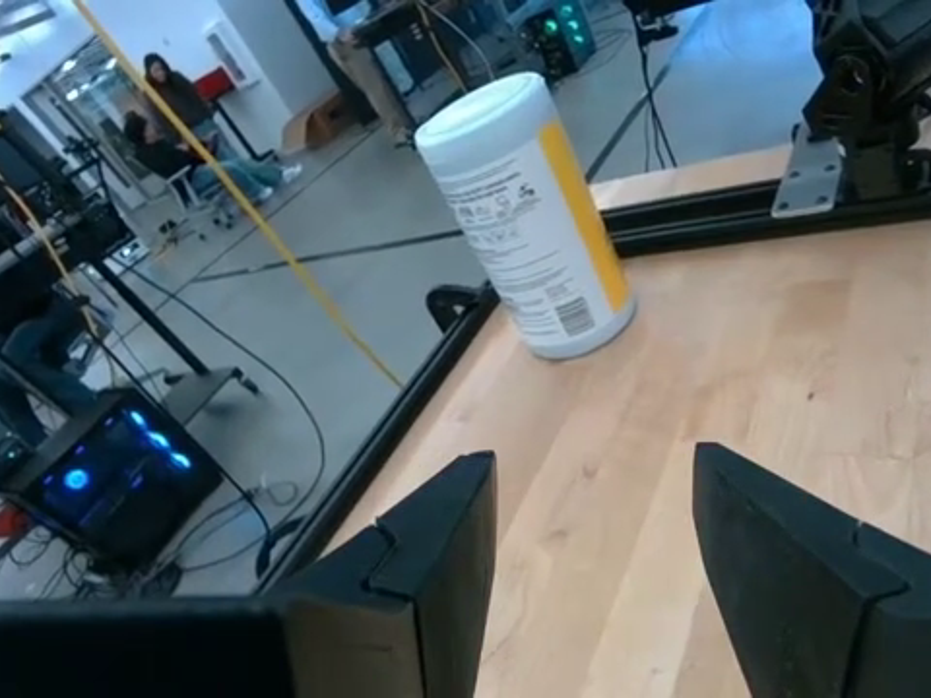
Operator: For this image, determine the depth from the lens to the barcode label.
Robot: Roughly 0.508m.
